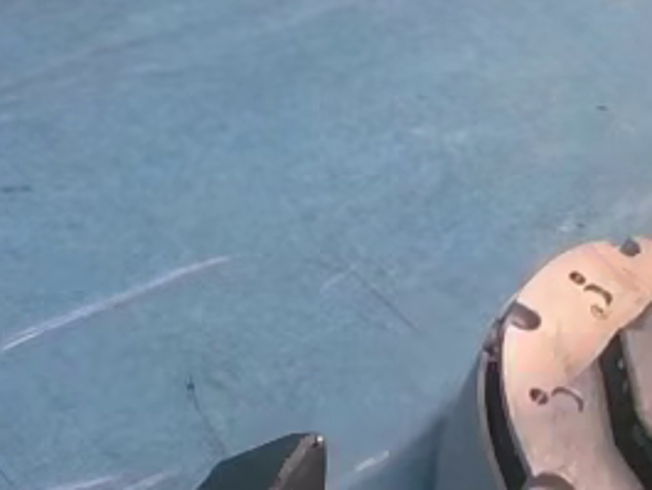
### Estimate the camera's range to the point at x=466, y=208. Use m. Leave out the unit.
0.241

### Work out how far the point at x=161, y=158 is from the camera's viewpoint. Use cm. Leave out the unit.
22.6

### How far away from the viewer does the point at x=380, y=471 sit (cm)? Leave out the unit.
17.6

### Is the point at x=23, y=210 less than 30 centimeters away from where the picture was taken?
yes

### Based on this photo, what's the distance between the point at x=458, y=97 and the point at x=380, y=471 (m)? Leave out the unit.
0.135

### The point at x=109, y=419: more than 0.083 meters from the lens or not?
yes

